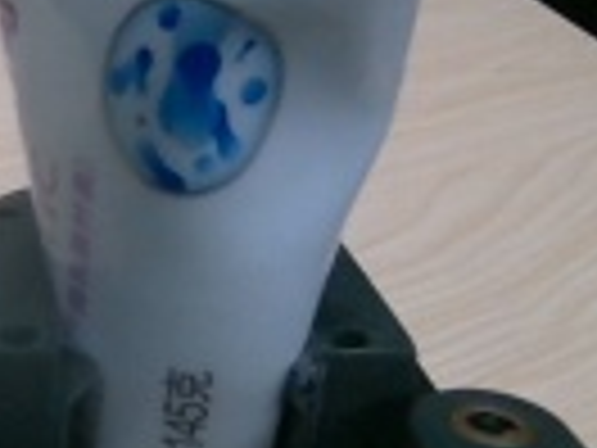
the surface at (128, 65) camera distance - 7 centimetres
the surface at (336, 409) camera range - 8 centimetres
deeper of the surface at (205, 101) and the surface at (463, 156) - the surface at (463, 156)
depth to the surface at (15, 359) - 8 centimetres
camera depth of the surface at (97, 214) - 7 centimetres
